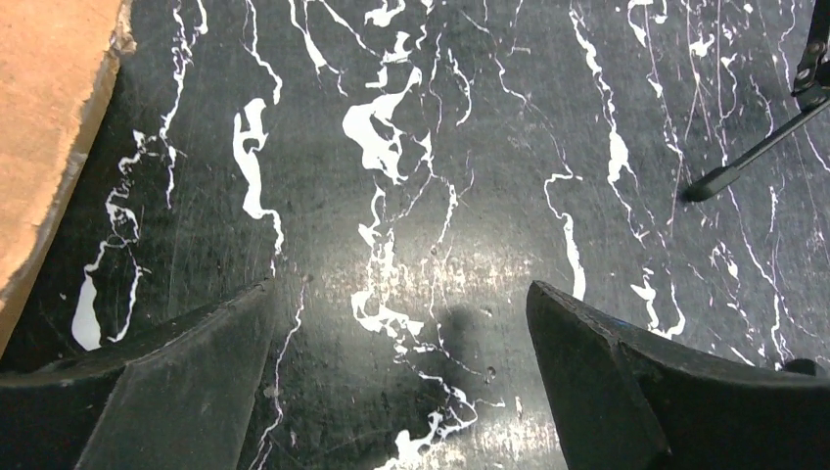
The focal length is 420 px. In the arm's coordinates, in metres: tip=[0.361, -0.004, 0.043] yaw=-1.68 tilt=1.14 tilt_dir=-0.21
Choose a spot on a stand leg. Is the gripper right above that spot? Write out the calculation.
Stand leg: pixel (754, 158)
Where the gripper would land: (386, 298)
Offset right in the picture ≈ 0.188 m
Offset up in the picture ≈ 0.075 m
Picture right, in the arm's axes = (cos(yaw), sin(yaw)) = (cos(-1.68), sin(-1.68)) = (-0.109, -0.994)
Picture up, in the arm's axes = (-sin(yaw), cos(yaw)) = (0.994, -0.109)
Move = offset right × picture right + offset up × picture up = 0.188 × (-0.109, -0.994) + 0.075 × (0.994, -0.109) = (0.054, -0.195) m
Target = tip + move = (0.361, -0.004) + (0.054, -0.195) = (0.415, -0.199) m
Length of the move = √(0.054² + (-0.195)²) = 0.202 m
Lined up (within 0.02 m)? 0.202 ≥ 0.02, so no
